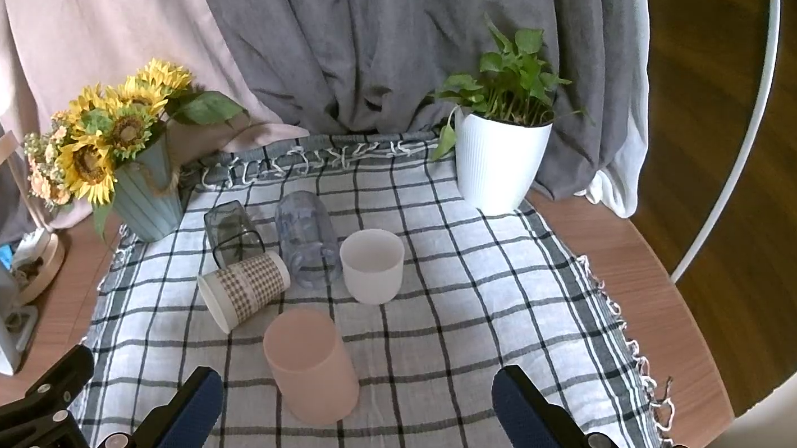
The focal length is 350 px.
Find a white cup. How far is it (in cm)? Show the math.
Position in the image: (372, 254)
Opposite edges: (372, 229), (372, 304)
Span in pixels = 304 - 229 = 75 px
Actual span ~ 8.1 cm
Depth = focal length * actual span / span in pixels = 350 * 8.1 / 75 = 37.8 cm
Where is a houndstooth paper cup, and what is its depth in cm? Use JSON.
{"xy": [238, 289], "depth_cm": 34.2}
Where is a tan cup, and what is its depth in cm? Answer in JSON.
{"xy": [316, 378], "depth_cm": 24.0}
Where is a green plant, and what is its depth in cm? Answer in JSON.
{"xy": [512, 90], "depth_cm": 37.2}
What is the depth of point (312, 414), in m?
0.28
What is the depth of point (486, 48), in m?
0.43
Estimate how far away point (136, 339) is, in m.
0.37
